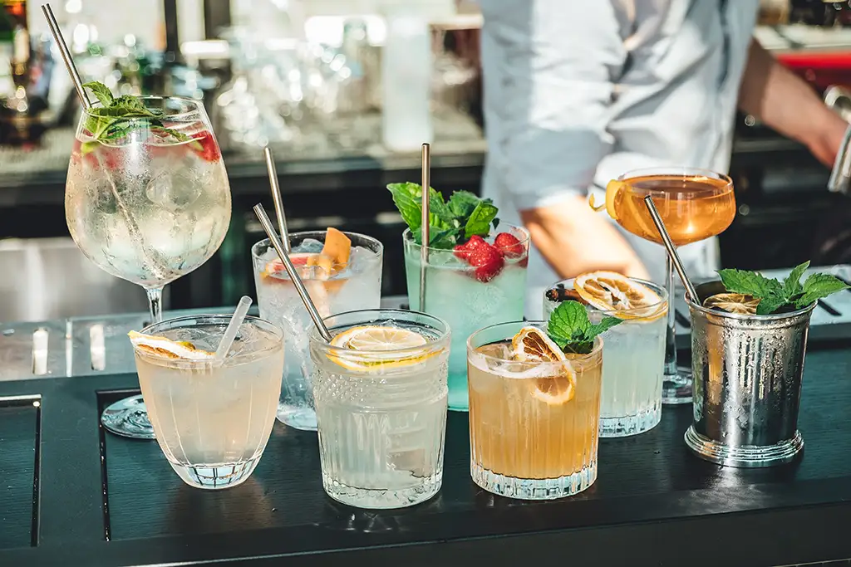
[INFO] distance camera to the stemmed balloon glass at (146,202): 1184 mm
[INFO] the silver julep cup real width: 66 mm
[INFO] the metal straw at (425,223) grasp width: 7 mm
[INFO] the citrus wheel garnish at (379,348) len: 64 mm
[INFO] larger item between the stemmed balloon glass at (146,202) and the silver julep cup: The stemmed balloon glass
